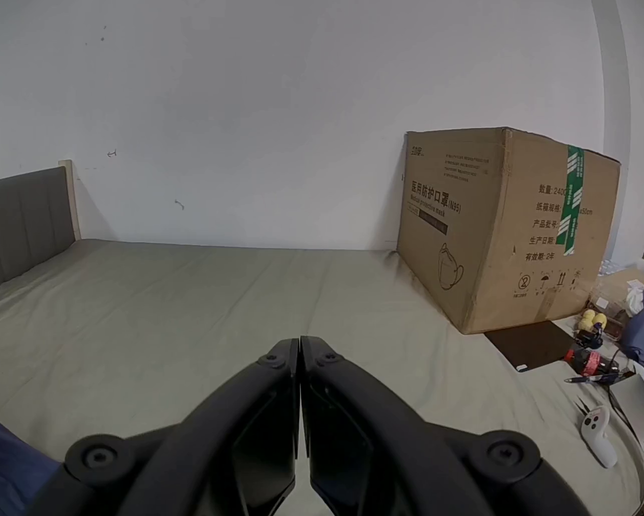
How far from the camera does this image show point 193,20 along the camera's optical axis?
30.50 inches

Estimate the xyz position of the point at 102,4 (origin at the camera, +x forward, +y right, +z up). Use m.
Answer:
(0.650, -0.998, 1.109)

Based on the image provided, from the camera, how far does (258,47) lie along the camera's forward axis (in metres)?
0.858

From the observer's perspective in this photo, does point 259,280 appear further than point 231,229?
No

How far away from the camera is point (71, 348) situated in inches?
17.84

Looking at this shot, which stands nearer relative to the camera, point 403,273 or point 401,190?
point 403,273

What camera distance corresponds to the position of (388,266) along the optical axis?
103.5 cm

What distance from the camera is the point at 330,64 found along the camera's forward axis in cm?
90.8

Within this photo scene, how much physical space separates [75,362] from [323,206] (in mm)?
977

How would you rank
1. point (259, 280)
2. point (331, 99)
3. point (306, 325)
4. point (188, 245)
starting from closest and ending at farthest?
point (306, 325), point (259, 280), point (331, 99), point (188, 245)

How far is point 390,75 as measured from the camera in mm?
938

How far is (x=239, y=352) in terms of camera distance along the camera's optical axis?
567mm

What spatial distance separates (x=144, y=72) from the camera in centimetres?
83.5

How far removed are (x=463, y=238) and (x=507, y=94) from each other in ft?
2.913

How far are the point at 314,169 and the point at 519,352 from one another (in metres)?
0.918

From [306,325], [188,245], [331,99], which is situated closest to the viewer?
[306,325]

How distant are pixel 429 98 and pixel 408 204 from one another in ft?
1.481

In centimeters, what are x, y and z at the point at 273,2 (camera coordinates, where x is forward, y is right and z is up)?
(78.3, -17.7, 97.8)

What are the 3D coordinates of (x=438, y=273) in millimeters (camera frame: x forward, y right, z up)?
(820, 352, -52)

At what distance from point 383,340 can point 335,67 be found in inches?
37.53

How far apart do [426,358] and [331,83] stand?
0.966 meters

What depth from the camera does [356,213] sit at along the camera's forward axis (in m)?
1.147
